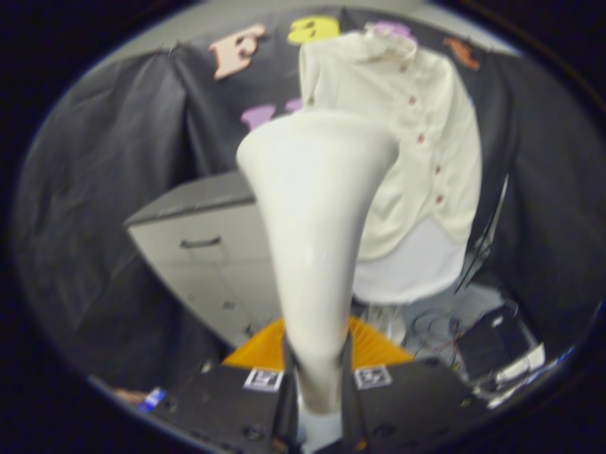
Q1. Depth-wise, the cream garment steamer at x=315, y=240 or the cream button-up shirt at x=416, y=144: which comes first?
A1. The cream garment steamer

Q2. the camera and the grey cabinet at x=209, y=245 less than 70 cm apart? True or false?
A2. True

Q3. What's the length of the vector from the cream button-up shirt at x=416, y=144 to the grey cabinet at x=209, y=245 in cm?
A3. 49.8 cm

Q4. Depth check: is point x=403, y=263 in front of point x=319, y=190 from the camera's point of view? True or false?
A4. False

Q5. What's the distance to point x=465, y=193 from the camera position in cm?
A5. 36.3 cm

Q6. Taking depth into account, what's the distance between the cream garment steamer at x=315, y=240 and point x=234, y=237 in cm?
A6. 34.5 cm

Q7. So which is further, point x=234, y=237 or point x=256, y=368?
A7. Point x=234, y=237

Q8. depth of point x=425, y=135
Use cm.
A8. 32.4 cm

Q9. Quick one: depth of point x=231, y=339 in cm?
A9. 70.1 cm

